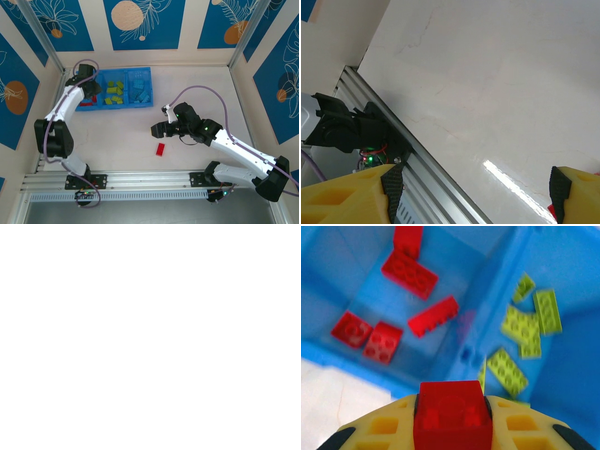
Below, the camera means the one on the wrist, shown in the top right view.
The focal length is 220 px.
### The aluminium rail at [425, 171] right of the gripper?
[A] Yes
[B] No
[B] No

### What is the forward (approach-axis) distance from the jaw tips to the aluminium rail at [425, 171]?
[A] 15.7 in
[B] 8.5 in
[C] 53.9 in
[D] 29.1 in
[B] 8.5 in

